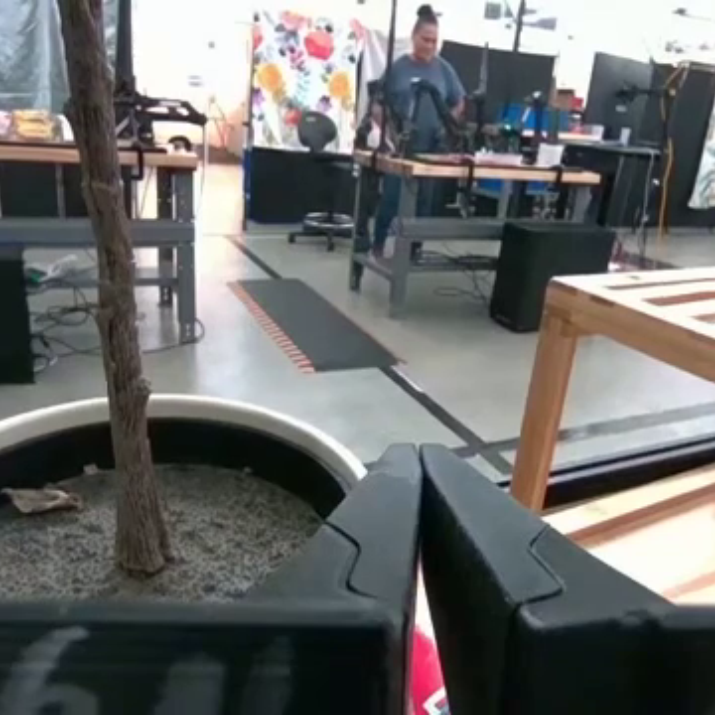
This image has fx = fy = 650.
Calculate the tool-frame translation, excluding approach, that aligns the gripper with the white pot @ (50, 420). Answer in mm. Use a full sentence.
Aligning the claw with the white pot @ (50, 420) in gripper coordinates takes 158 millimetres to the left and 72 millimetres down.

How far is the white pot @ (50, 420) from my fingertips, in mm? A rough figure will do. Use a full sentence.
The white pot sits 247 millimetres from the gripper's fingertips.

